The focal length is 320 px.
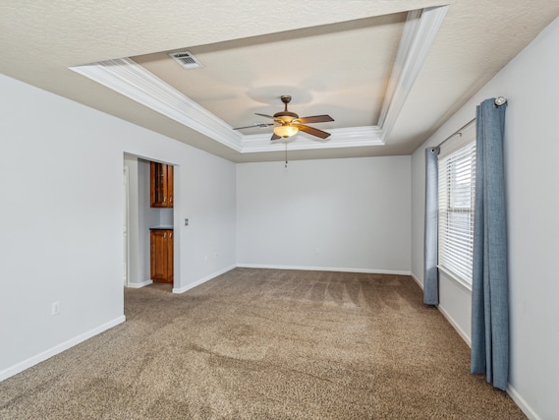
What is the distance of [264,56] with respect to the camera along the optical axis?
283 cm

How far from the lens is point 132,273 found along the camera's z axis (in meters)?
5.48

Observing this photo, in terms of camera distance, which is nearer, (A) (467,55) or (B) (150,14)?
(B) (150,14)

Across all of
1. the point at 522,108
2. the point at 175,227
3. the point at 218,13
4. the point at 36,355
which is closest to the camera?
the point at 218,13

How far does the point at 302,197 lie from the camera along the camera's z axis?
6.94 meters

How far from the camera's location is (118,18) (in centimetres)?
179

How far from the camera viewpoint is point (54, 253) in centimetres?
295

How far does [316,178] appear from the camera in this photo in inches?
270

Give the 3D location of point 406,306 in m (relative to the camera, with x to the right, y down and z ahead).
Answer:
(1.71, 1.31, 4.40)

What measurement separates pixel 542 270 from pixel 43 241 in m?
3.80

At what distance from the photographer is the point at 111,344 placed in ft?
10.3

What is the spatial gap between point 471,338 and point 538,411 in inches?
33.6

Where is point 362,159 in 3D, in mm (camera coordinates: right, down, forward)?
(1683, -1024, 6624)

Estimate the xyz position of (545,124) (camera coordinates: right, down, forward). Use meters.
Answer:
(1.55, -0.50, 1.92)

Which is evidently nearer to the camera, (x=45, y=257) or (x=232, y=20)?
(x=232, y=20)

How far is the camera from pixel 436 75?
99.9 inches

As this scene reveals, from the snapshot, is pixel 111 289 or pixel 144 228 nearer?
pixel 111 289

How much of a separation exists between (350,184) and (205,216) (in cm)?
300

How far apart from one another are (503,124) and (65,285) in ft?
13.1

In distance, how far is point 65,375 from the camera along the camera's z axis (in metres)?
2.57

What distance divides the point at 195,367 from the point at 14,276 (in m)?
1.67

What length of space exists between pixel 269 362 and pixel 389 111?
3140 mm

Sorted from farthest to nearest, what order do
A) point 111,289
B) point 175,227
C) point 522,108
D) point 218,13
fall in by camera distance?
point 175,227 → point 111,289 → point 522,108 → point 218,13
